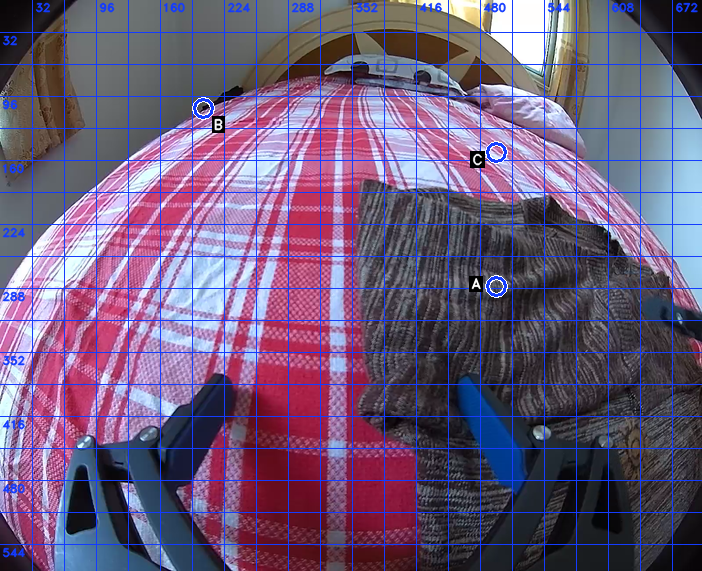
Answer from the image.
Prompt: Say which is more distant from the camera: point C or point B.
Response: Point B is deeper.

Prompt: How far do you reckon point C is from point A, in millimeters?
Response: My estimate is 400mm.

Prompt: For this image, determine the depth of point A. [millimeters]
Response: Estimated at 131mm.

